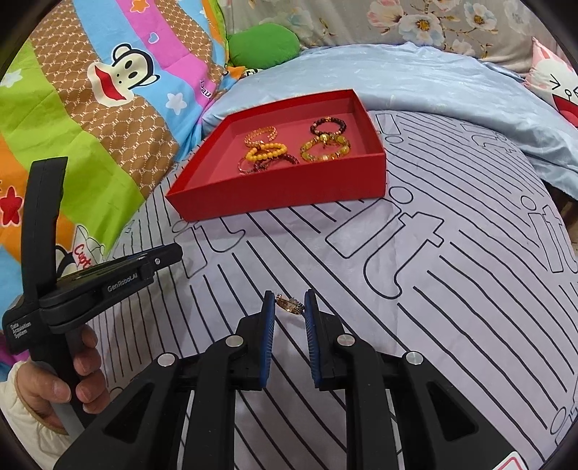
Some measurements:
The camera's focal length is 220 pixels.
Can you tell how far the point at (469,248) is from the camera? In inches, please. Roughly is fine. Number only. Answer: 6
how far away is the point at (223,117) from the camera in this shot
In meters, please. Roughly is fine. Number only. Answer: 0.45
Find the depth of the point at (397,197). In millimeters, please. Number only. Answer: 199
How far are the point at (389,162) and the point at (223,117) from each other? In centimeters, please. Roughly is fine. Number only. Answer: 41
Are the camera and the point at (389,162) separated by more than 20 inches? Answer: No
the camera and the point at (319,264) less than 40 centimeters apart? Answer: Yes
